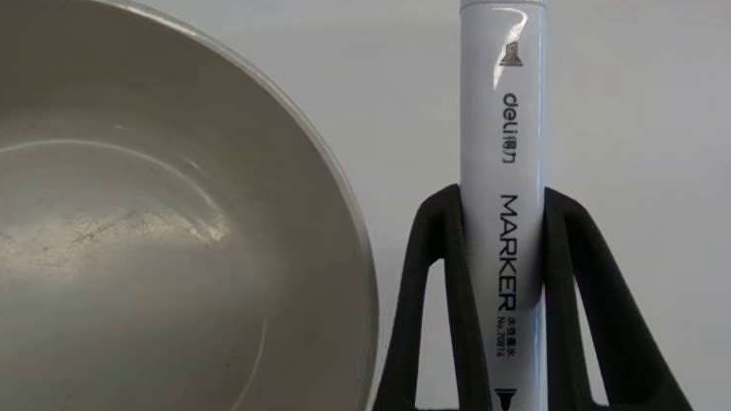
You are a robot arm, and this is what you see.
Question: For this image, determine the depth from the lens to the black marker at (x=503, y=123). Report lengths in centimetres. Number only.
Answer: 11.2

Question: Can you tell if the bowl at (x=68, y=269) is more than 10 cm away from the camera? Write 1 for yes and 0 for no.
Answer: 1

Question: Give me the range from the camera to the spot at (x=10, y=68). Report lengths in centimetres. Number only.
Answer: 13.0

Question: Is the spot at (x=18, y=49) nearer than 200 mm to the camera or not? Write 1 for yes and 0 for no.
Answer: 1

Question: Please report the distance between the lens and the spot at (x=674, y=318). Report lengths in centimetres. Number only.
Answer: 20.9

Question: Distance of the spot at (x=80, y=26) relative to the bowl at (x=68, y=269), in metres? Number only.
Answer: 0.059

